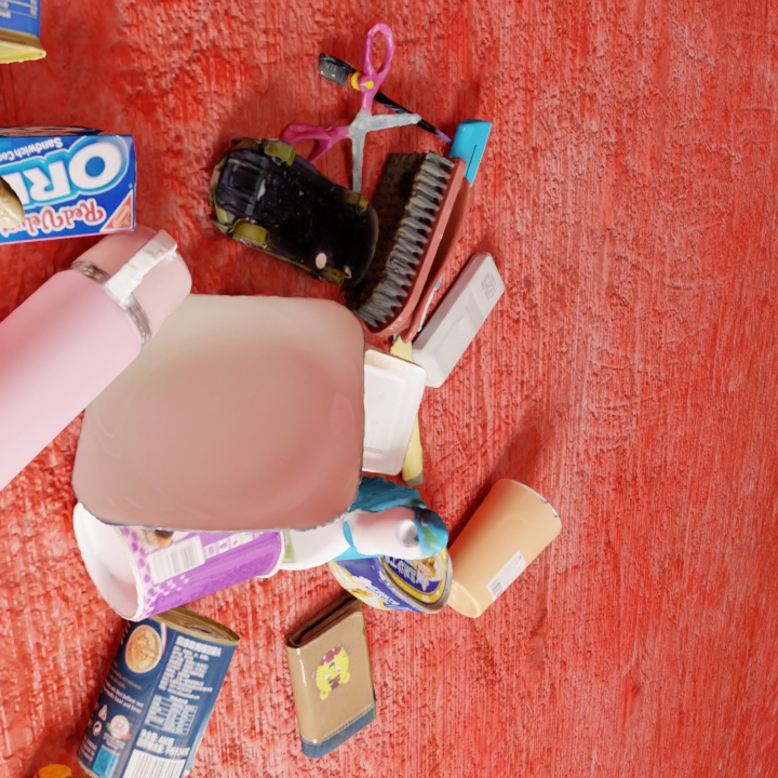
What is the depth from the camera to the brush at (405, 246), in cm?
76.9
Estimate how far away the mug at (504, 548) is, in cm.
95.2
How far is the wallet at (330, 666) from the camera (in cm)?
83.9
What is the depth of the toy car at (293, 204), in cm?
68.6
